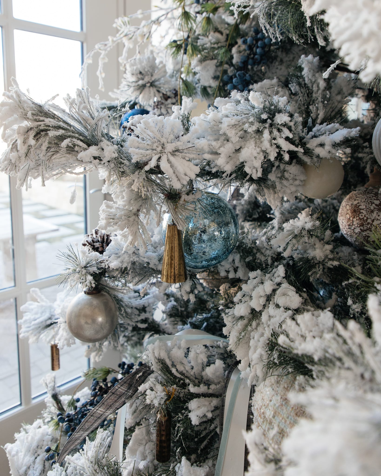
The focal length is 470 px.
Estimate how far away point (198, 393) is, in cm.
70.0
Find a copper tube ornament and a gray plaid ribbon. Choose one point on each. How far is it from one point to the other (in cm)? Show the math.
Copper tube ornament: pixel (173, 257), depth: about 68.2 cm
Gray plaid ribbon: pixel (106, 407), depth: about 74.6 cm
Gap across the image: about 26.3 cm
Depth gap = 74.6 - 68.2 = 6.4 cm
Straight-line distance = sqrt(gap across the image^2 + depth gap^2) = sqrt(26.3^2 + 6.4^2) = 27.1 cm
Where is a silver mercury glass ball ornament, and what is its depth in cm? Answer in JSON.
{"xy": [92, 316], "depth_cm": 77.0}
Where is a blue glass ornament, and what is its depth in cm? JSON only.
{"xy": [208, 232], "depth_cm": 70.2}
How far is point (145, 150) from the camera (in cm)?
57.8
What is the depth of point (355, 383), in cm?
41.3
